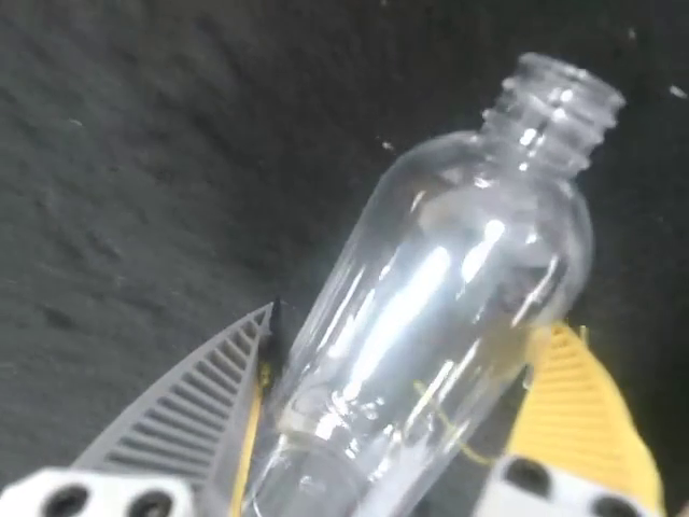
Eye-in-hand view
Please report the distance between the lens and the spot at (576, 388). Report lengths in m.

0.099

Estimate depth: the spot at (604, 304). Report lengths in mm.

120

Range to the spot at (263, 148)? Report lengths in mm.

126

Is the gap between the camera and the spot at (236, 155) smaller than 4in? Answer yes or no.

No

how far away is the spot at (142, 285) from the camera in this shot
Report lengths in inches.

5.8

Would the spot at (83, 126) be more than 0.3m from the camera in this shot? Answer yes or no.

No

